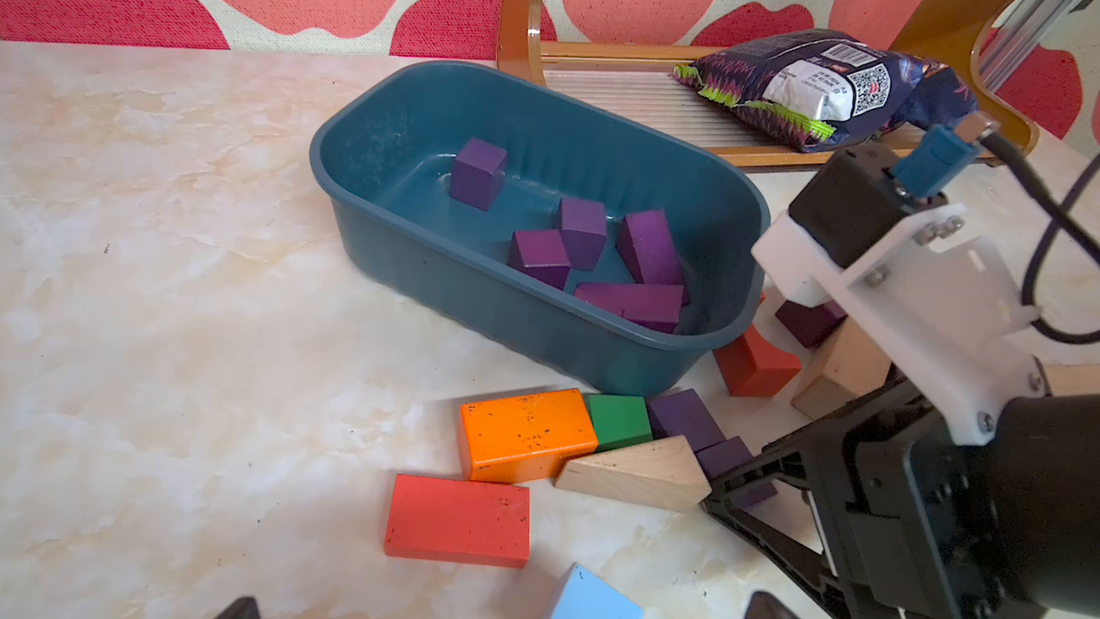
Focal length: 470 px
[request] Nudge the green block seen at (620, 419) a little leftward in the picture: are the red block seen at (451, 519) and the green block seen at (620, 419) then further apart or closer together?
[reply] closer together
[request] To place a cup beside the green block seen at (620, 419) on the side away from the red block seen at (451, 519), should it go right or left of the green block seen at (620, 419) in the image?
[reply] right
